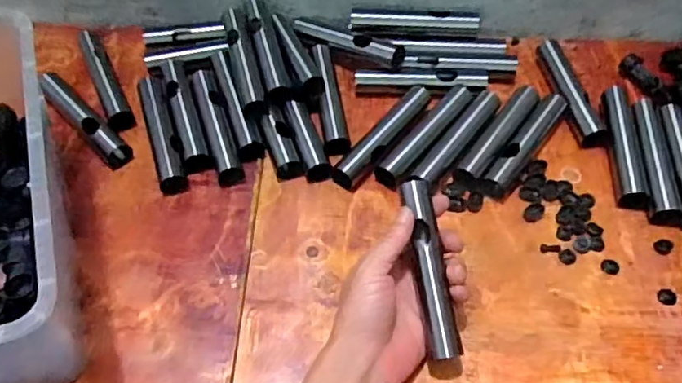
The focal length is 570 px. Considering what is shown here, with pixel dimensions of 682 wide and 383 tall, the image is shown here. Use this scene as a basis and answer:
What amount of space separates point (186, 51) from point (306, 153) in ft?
0.66

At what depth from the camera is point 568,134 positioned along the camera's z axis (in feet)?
1.95

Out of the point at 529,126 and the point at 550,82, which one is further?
the point at 550,82

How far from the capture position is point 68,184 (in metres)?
0.54

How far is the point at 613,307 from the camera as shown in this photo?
0.47 meters

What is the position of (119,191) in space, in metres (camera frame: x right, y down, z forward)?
(-0.210, 0.001, 0.533)

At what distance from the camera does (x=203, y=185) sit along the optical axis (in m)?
0.55

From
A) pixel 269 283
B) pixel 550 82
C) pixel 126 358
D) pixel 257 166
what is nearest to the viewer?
pixel 126 358

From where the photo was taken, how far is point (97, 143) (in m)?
0.55

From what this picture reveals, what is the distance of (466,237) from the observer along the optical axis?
1.705 feet

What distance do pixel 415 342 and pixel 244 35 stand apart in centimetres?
36.6

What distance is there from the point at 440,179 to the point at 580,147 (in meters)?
0.16

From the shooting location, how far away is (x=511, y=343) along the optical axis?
0.45 m

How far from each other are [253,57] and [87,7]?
0.24 metres

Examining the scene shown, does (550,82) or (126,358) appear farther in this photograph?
(550,82)

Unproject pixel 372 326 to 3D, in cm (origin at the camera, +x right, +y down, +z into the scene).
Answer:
(2.2, 9.7, 40.3)

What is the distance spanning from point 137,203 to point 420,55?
32.7cm

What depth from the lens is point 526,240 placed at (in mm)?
515

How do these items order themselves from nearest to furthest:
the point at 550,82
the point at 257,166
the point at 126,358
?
the point at 126,358 → the point at 257,166 → the point at 550,82

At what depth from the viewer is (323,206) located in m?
0.54

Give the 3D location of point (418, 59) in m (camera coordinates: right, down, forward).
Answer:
(0.082, -0.139, 0.614)

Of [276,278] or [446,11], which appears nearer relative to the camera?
[276,278]

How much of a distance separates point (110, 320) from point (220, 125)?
0.22 m
